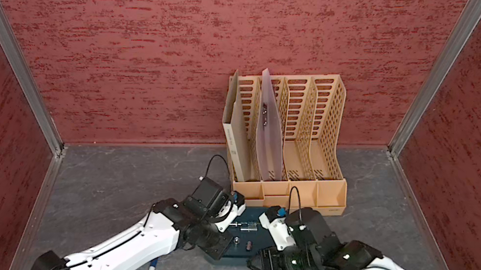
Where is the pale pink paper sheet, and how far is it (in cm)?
(268, 128), 117.1 cm
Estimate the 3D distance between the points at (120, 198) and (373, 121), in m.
0.875
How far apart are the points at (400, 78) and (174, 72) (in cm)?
67.6
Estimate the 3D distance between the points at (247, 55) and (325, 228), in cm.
57.6
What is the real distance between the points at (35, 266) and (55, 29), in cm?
72.8
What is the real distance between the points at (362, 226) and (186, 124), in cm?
63.4
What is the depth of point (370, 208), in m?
1.082
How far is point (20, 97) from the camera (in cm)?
105.4
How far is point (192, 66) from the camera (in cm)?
102.3
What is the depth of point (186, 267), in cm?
95.6
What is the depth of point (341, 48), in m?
0.979
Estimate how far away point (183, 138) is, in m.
1.252
